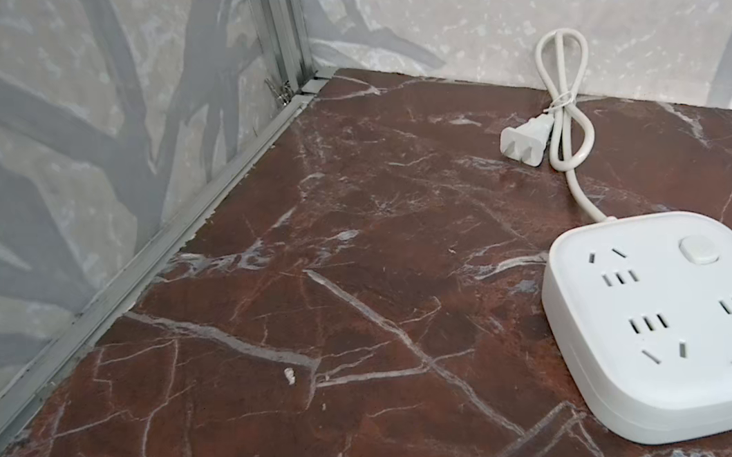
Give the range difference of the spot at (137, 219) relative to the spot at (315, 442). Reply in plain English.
18.0 cm more distance.
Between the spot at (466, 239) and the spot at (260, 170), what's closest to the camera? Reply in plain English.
Going with the spot at (466, 239).
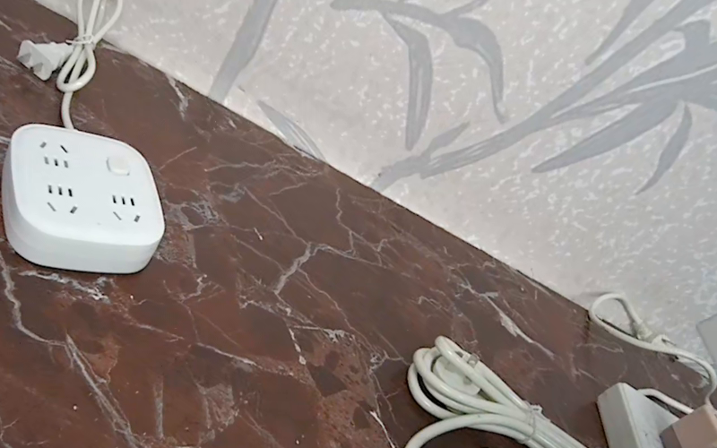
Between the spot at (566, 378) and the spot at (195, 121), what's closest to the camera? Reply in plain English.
Going with the spot at (195, 121).
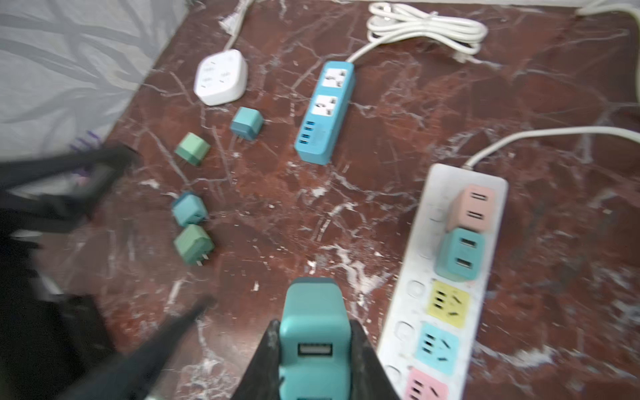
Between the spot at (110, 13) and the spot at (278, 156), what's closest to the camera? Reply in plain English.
Going with the spot at (278, 156).
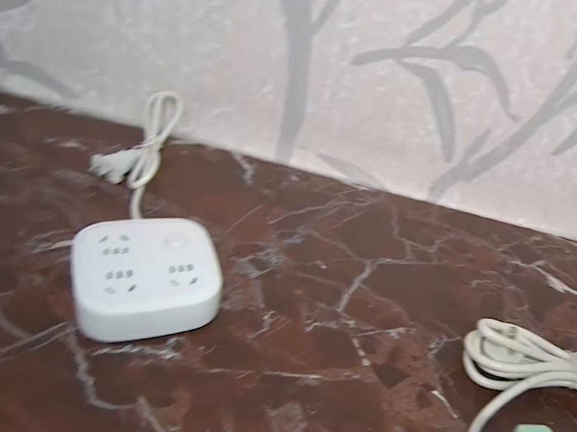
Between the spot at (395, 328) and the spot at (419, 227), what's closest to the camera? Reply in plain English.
Going with the spot at (395, 328).
